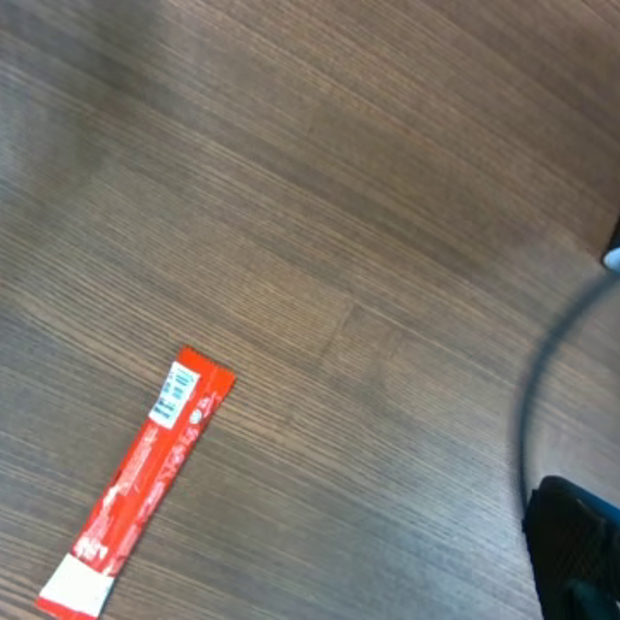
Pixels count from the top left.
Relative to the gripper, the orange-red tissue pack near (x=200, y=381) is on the left.
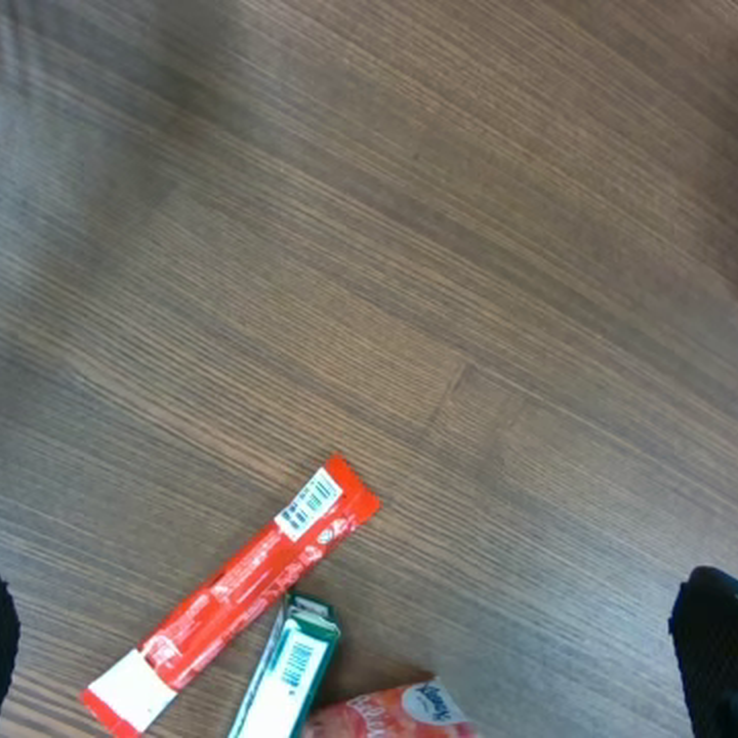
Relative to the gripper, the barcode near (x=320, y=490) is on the left.
